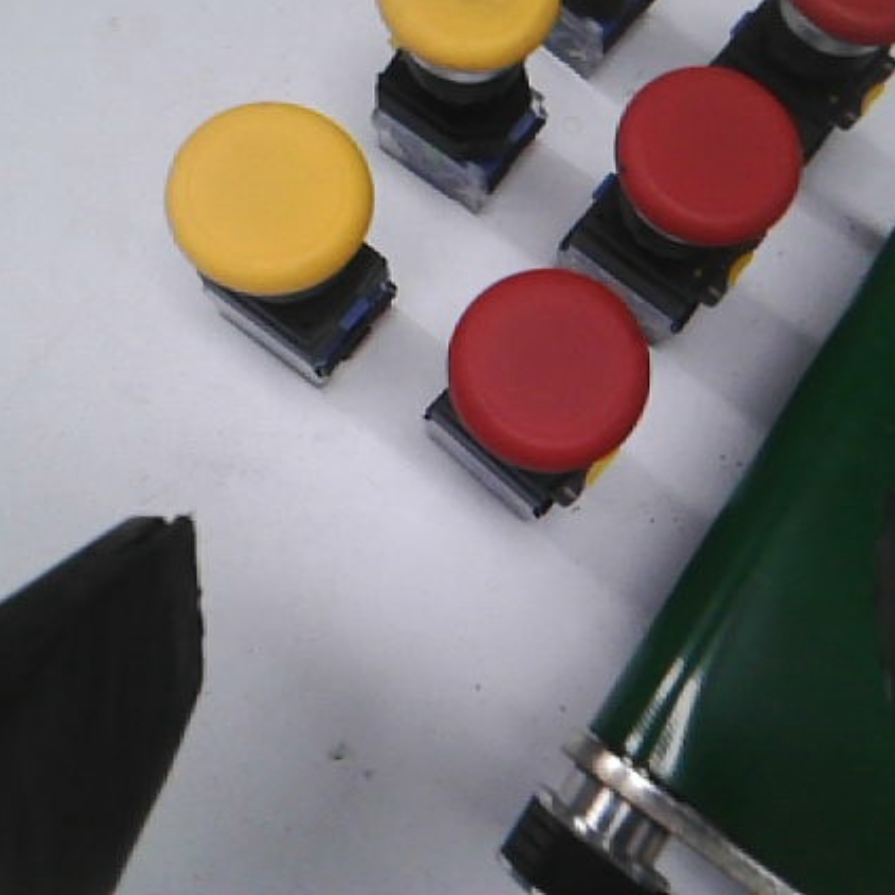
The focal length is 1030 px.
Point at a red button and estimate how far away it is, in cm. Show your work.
Pixel: (546, 345)
Opposite edges: (549, 269), (549, 470)
Apparent size = 470 - 269 = 201 px
Actual size ≈ 3.8 cm
Depth = focal length · actual size / apparent size = 1030 · 3.8 / 201 = 19.5 cm
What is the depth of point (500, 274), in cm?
27.6
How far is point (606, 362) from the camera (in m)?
0.193
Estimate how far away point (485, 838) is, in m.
0.237
